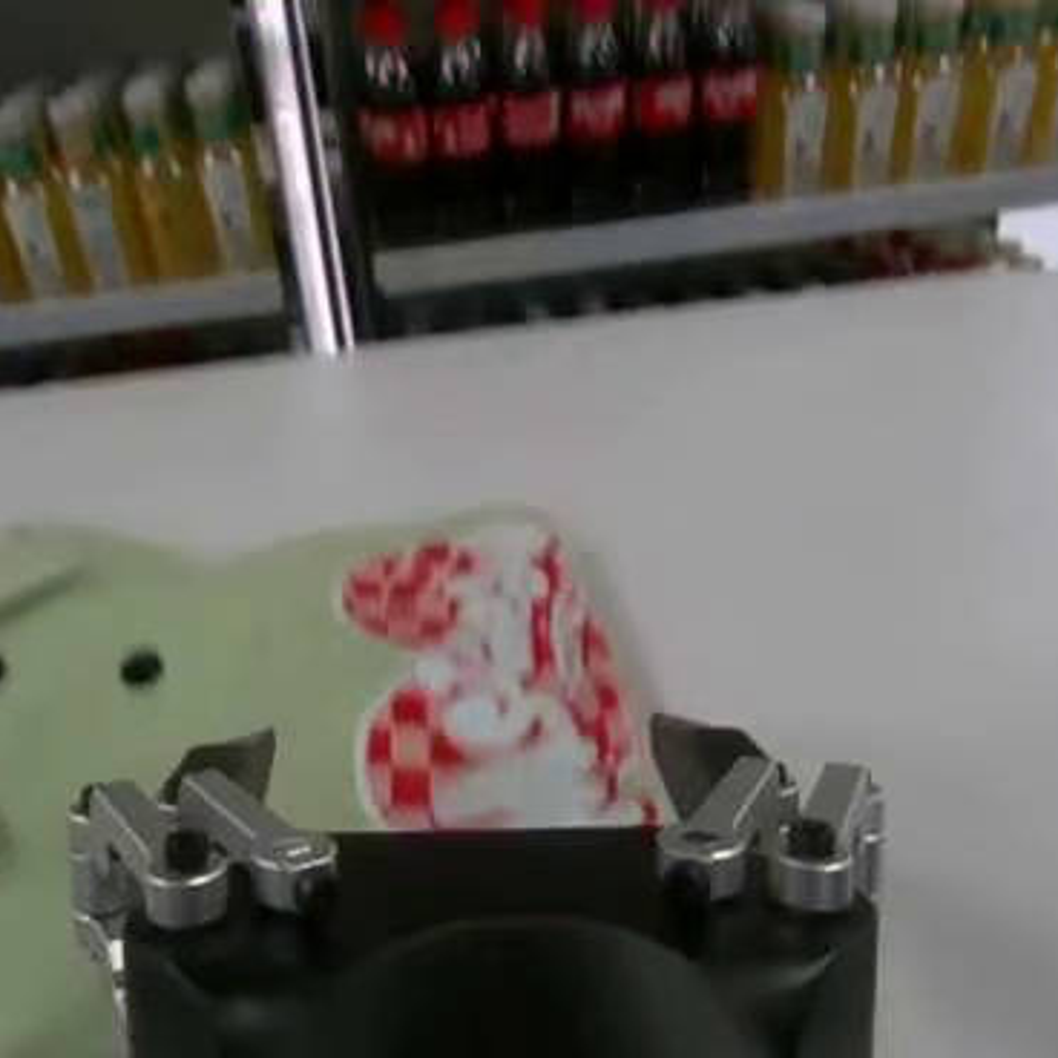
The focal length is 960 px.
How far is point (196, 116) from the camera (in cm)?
98.2
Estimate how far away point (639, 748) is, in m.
0.288
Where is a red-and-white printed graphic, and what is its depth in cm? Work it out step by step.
Position in the image: (495, 740)
Endpoints: (384, 693), (616, 668)
Span in the image = sqrt((616 - 384)^2 + (693 - 668)^2) = 233 px
Real span: about 7.8 cm
Depth = focal length * real span / span in the image = 960 * 7.8 / 233 = 32.1 cm
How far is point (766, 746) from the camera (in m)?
0.285
